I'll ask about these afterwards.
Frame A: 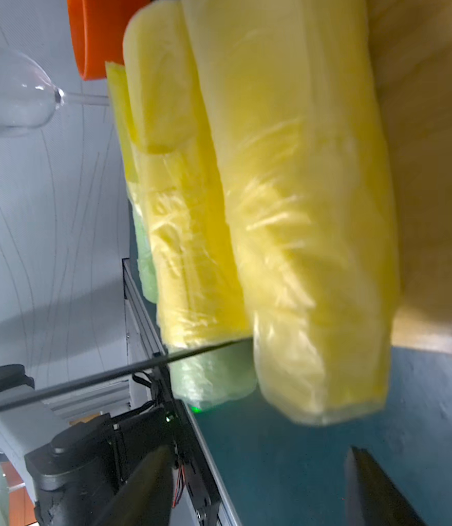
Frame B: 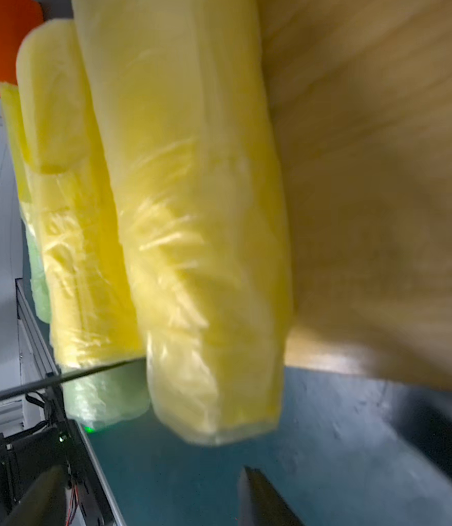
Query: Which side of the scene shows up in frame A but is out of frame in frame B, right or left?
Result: left
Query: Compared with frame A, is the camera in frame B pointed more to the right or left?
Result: right
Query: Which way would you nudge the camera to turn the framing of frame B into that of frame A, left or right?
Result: left
